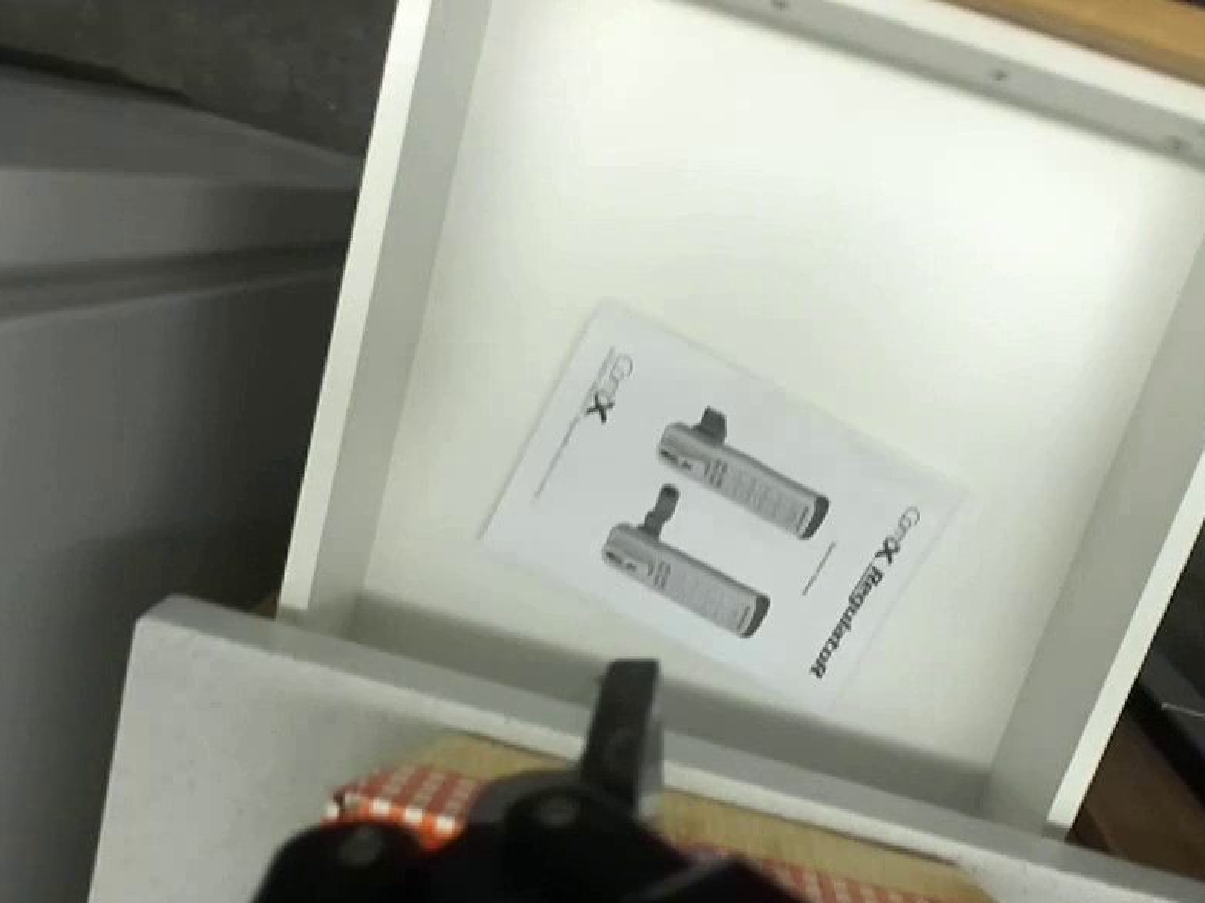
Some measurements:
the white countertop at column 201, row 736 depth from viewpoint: 46 cm.
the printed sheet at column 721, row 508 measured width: 15 cm.
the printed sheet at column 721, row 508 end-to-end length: 22 cm.
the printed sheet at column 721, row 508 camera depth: 60 cm.
